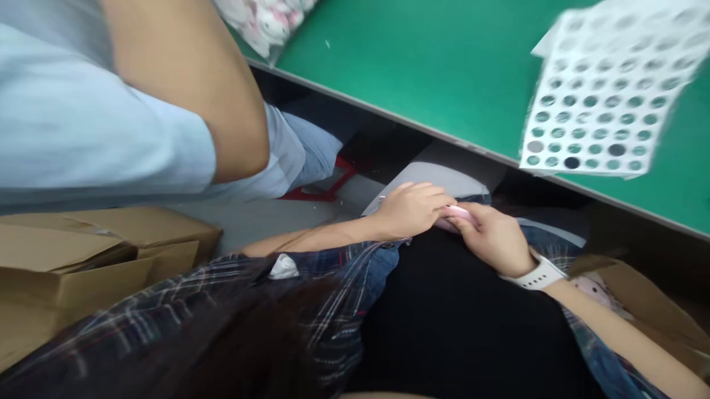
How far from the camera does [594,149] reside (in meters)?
0.15

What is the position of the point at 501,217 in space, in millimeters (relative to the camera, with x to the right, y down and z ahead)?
(182, 30, 196)

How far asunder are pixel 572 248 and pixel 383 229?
0.42 meters

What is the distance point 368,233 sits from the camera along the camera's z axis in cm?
22.8

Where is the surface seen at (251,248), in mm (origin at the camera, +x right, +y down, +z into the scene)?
(-140, 90, 277)

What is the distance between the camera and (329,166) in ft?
1.53

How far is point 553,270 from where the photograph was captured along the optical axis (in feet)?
0.54

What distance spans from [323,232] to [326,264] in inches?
4.05

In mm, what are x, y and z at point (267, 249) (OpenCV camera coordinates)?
(-116, 90, 266)

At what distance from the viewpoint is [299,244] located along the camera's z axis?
25.4cm

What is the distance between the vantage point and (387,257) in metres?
0.15

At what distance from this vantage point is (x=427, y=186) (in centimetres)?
23.7

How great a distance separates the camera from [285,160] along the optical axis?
38.6cm

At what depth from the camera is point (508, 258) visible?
0.18 meters

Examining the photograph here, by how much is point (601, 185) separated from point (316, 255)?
12.43 inches
